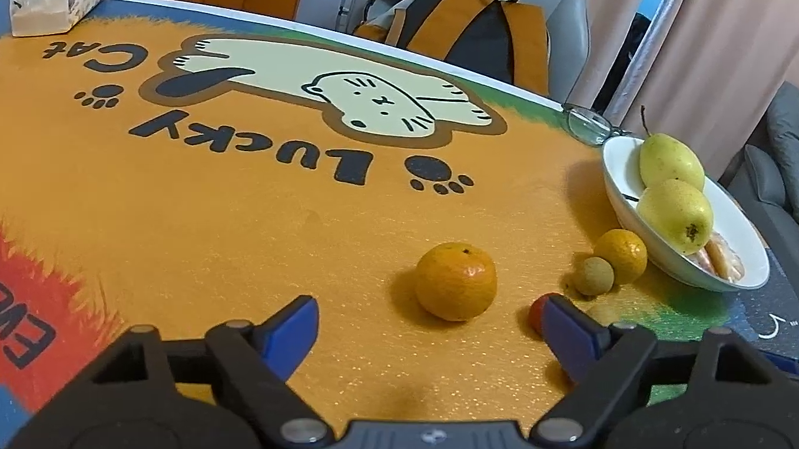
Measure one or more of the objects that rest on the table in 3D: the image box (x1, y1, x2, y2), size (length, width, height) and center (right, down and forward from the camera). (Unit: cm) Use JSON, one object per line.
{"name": "small yellow orange fruit", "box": [415, 242, 497, 321], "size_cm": [4.0, 2.5, 3.6], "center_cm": [2.6, 3.4, 22.4]}

